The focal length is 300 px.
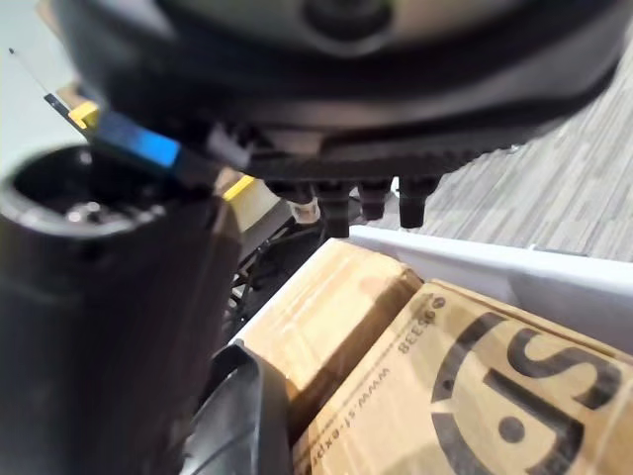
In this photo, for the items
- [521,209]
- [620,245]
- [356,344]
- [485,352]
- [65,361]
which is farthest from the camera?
[521,209]

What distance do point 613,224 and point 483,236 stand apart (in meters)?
0.34

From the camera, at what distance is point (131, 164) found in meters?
0.05

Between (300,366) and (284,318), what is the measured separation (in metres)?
0.08

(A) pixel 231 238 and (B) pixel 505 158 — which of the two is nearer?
(A) pixel 231 238

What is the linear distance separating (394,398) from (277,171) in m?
0.15

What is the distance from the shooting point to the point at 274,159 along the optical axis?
6.1 centimetres

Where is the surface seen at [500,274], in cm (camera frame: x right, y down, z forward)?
(12.3, 2.2, 20.7)

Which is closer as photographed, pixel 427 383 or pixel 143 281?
pixel 143 281

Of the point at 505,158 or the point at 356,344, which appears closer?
the point at 356,344

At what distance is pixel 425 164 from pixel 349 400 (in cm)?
16.3

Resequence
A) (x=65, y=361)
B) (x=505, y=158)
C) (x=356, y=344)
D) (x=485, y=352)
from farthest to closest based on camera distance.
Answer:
(x=505, y=158) → (x=356, y=344) → (x=485, y=352) → (x=65, y=361)

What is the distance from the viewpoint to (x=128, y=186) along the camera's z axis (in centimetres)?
5.3

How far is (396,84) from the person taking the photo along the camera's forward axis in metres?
0.05

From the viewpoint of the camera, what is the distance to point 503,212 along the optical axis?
1075 millimetres

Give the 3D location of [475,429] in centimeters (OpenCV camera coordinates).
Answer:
(6.5, 8.0, 12.7)

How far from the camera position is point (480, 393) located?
13.7 centimetres

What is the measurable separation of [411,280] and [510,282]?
6.4cm

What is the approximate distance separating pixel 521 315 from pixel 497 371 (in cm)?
3.5

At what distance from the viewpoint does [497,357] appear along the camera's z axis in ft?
0.47

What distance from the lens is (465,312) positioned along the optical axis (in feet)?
0.57

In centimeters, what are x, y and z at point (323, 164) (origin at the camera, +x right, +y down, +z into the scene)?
(0.0, -1.7, 6.4)

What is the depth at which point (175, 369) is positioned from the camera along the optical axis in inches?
2.27
